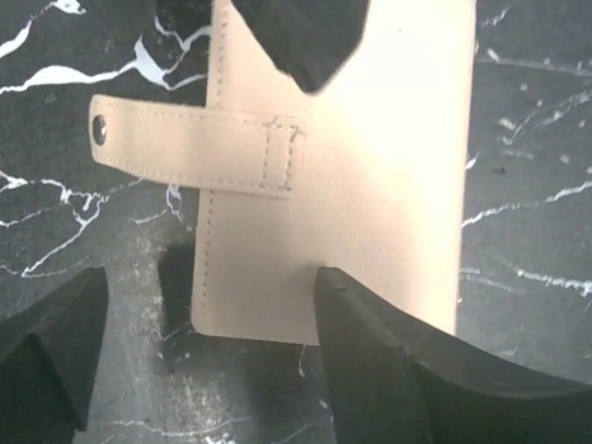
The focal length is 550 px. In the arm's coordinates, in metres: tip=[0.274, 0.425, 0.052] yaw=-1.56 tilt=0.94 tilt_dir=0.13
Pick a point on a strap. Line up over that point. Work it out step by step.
Strap: at (198, 147)
Where the gripper would land: (195, 270)
Offset right in the image: about 0.002 m
Offset up in the image: about 0.035 m
Image right, in the arm's axes = (cos(yaw), sin(yaw)) = (cos(-1.56), sin(-1.56)) = (0.011, -1.000)
Image up, in the arm's axes = (-sin(yaw), cos(yaw)) = (1.000, 0.011)
Move = offset right * image right + offset up * image up = 0.002 * (0.011, -1.000) + 0.035 * (1.000, 0.011) = (0.035, -0.002) m
Goal = tip + move = (0.274, 0.425) + (0.035, -0.002) = (0.309, 0.423) m
Length of the move = sqrt(0.035^2 + (-0.002)^2) = 0.035 m
Lined up before moving (within 0.02 m)? 0.035 >= 0.02, so no
